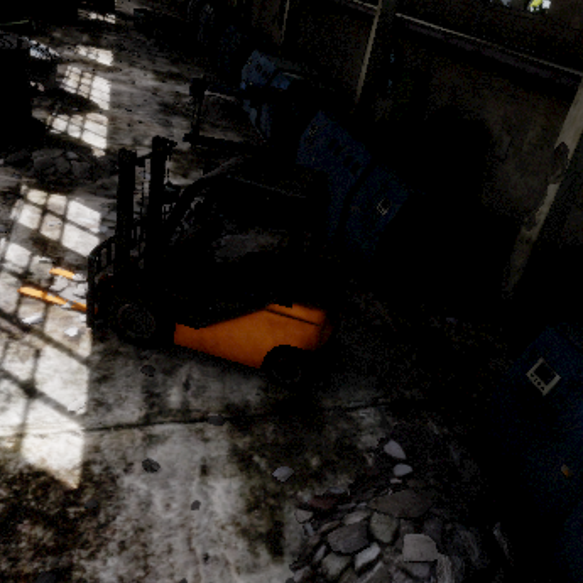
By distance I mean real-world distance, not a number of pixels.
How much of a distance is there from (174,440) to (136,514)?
884mm

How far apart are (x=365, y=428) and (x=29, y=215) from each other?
6.40 meters

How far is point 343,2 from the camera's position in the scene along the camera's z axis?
1893 cm

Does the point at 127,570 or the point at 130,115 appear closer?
the point at 127,570

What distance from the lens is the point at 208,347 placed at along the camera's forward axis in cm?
660

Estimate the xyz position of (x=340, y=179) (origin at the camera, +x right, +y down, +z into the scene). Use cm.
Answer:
(99, -214, 1025)

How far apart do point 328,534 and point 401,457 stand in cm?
148

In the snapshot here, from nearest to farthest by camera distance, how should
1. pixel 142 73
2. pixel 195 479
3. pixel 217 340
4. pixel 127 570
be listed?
1. pixel 127 570
2. pixel 195 479
3. pixel 217 340
4. pixel 142 73

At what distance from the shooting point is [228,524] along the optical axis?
496cm

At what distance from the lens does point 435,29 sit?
12.9 m

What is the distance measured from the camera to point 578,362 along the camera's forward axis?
504 centimetres

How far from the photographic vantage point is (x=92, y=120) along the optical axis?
14.0 m

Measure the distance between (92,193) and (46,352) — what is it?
4.65 metres

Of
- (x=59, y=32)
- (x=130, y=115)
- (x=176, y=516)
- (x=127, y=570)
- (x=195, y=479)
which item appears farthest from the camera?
(x=59, y=32)

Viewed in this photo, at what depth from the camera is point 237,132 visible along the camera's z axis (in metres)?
15.9

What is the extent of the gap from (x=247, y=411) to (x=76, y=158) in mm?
7104

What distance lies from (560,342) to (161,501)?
13.5 feet

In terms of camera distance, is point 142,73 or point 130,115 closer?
point 130,115

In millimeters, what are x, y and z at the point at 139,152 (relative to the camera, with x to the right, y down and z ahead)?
(-3299, -3137, 12746)

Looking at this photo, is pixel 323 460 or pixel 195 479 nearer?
pixel 195 479

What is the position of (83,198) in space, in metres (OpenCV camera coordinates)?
(-3.55, -1.66, 10.15)

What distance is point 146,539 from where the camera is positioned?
4.75m

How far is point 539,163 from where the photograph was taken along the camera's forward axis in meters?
12.6
